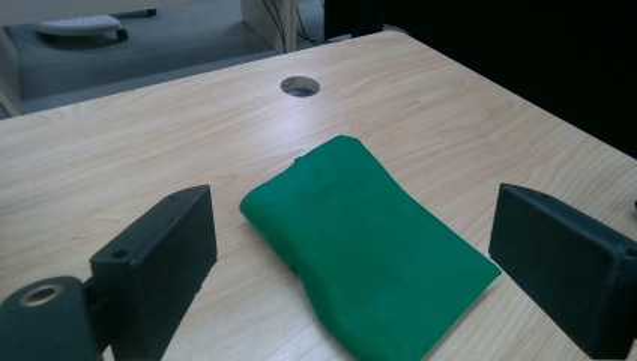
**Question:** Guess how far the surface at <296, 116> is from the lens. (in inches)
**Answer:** about 14.4 in

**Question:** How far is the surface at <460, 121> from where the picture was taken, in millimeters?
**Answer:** about 384 mm

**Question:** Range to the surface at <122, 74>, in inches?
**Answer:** about 56.6 in

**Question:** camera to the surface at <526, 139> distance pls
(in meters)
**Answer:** about 0.369 m

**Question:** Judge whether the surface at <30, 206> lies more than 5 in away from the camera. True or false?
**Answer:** true

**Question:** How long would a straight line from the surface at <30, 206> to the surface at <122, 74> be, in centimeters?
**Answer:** about 143.3 cm

